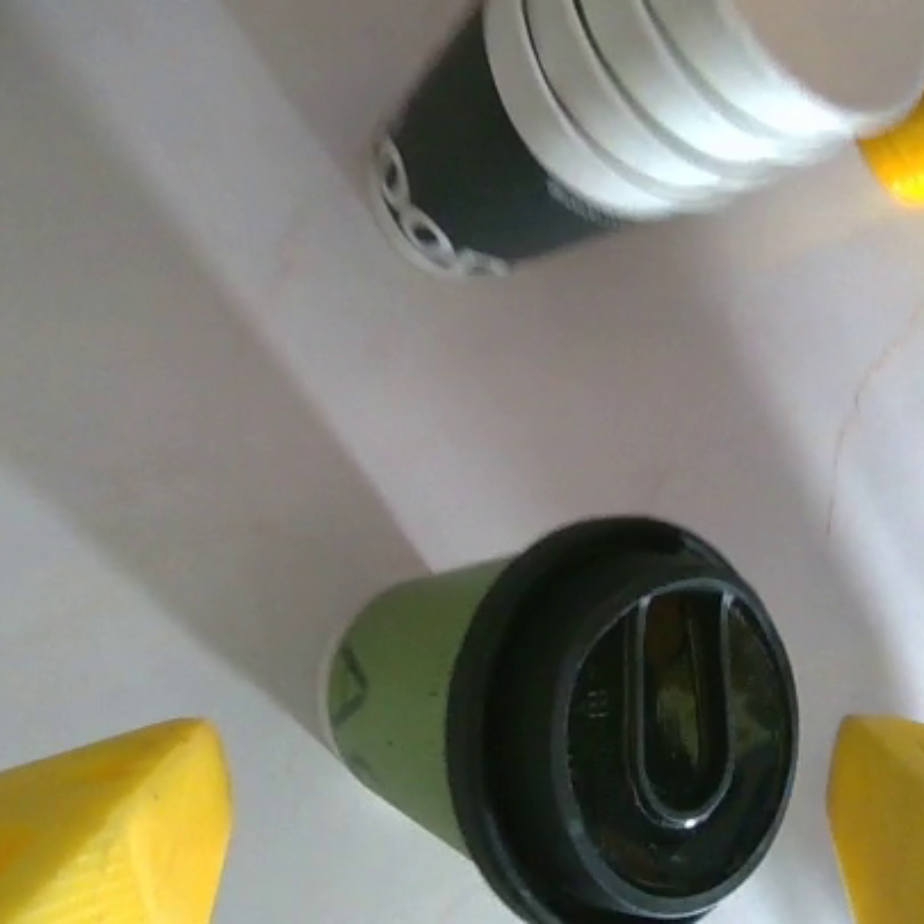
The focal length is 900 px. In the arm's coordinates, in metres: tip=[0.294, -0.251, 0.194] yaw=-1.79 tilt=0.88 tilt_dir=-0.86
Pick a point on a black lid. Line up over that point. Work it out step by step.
Black lid: pixel (619, 738)
Spot straight below the gripper: (132, 685)
Error right in the picture: about 0.063 m
Error up in the picture: about -0.007 m
Picture right, in the arm's axes = (cos(yaw), sin(yaw)) = (cos(-1.79), sin(-1.79)) = (-0.217, -0.976)
Picture up, in the arm's axes = (-sin(yaw), cos(yaw)) = (0.976, -0.217)
Move = error right * picture right + error up * picture up = 0.063 * (-0.217, -0.976) + (-0.007) * (0.976, -0.217) = (-0.021, -0.060) m
Goal = tip + move = (0.294, -0.251) + (-0.021, -0.060) = (0.273, -0.311) m
Length of the move = sqrt((-0.021)^2 + (-0.060)^2) = 0.064 m
Lined up to begin with (within 0.02 m)? 0.064 >= 0.02, so no
